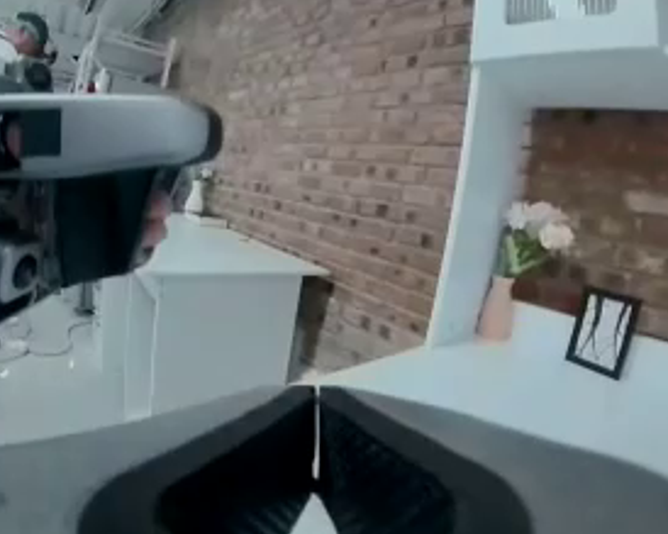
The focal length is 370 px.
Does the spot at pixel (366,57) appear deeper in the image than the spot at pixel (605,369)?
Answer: Yes
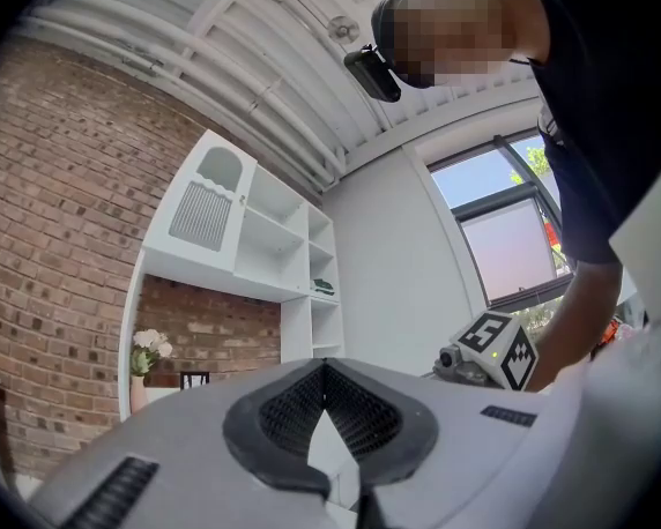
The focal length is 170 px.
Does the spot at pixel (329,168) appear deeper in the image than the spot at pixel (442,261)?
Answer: Yes
